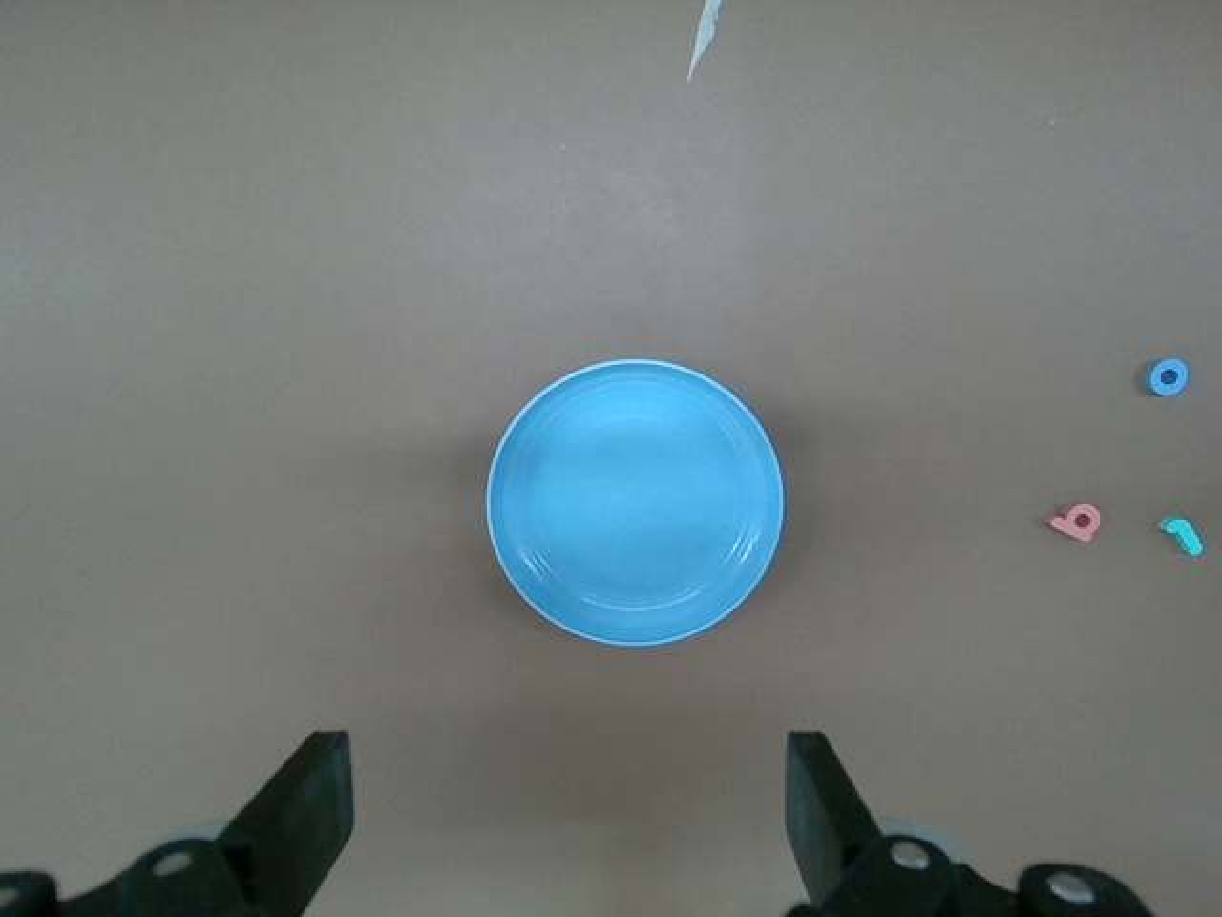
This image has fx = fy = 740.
Let's figure out how wide the blue plate near (638, 497) is. 19.6 cm
How far back from the lens is the blue plate near (638, 497)? 51.1 cm
